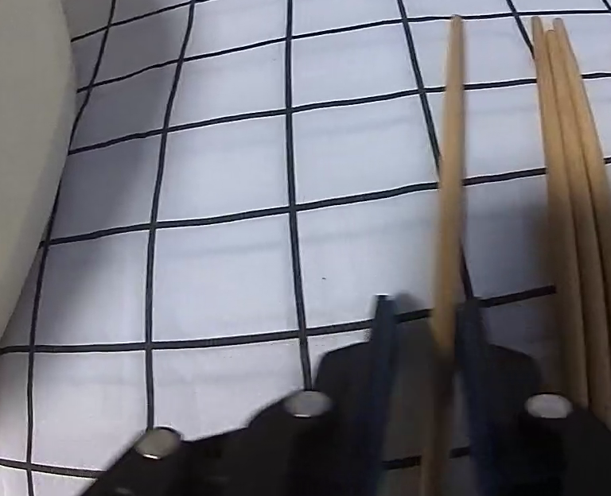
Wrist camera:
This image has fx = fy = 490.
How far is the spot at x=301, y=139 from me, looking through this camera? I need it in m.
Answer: 0.161 meters
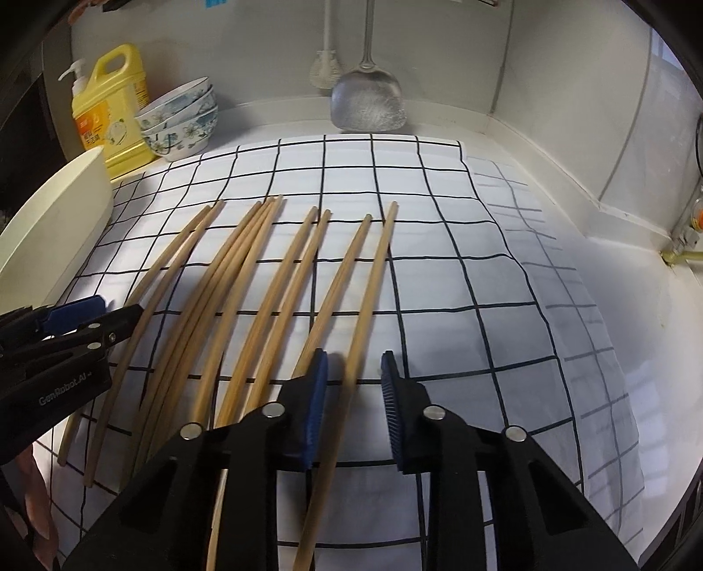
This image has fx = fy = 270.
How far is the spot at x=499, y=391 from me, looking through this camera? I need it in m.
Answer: 0.118 meters
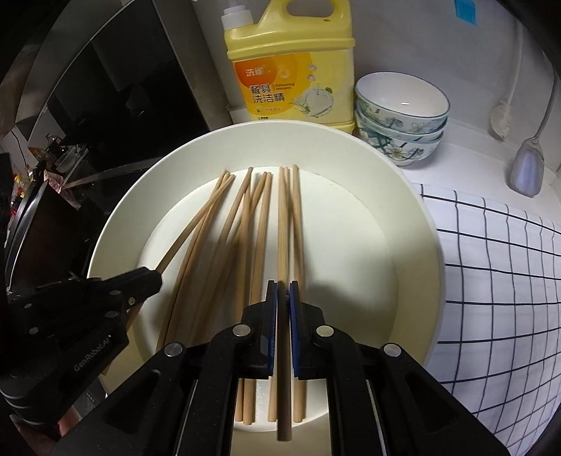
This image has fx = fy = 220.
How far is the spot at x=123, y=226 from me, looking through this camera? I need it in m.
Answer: 0.188 meters
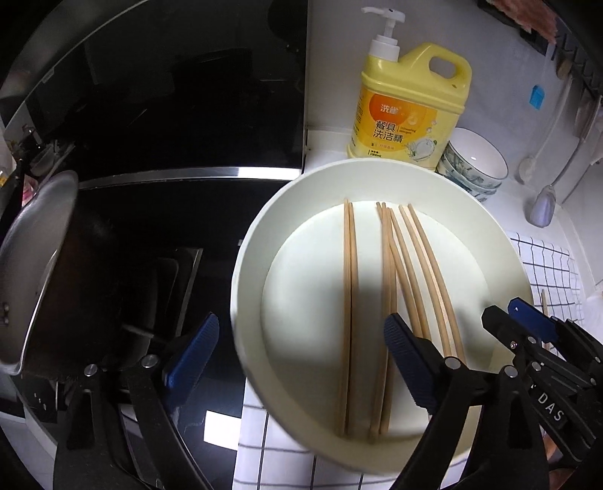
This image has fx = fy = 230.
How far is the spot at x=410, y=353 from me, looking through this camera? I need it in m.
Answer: 0.082 meters
